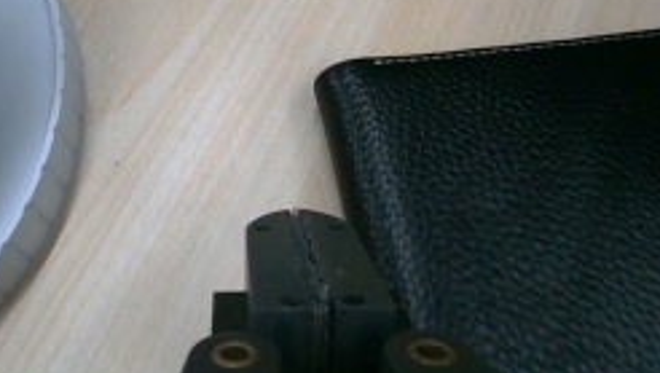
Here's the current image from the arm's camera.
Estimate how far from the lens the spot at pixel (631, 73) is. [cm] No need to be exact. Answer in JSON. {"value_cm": 16}
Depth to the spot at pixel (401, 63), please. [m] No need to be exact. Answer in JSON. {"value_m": 0.16}
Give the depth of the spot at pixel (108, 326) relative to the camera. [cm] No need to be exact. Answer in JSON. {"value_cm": 13}
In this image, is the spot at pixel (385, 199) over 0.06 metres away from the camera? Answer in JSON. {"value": true}
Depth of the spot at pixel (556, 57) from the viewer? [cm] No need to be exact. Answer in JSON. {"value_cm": 16}
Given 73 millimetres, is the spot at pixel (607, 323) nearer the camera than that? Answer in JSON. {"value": false}
